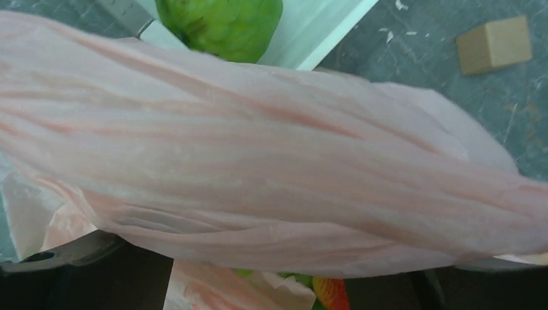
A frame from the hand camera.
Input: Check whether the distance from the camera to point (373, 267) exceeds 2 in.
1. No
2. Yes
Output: 2
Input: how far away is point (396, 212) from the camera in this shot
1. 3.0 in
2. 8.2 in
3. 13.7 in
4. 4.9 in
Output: 1
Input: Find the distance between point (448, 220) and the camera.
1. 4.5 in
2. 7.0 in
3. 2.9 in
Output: 3
